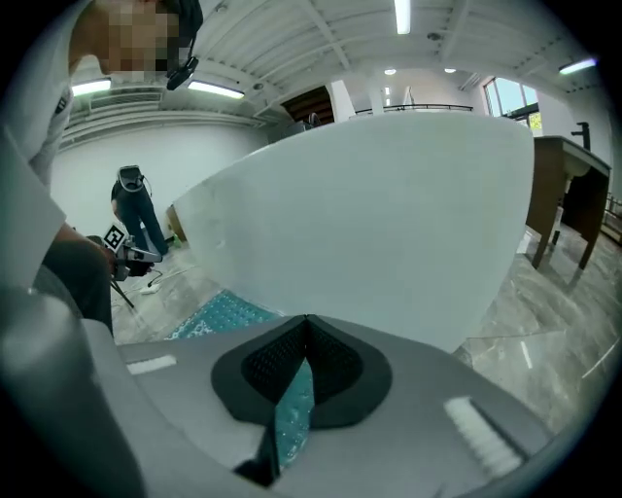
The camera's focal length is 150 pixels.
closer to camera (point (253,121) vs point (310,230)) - point (310,230)
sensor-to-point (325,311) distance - 41.9 centimetres
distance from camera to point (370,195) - 23.0 centimetres
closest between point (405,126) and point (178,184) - point (405,126)
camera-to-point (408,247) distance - 23.6 centimetres
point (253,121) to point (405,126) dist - 476.5 centimetres
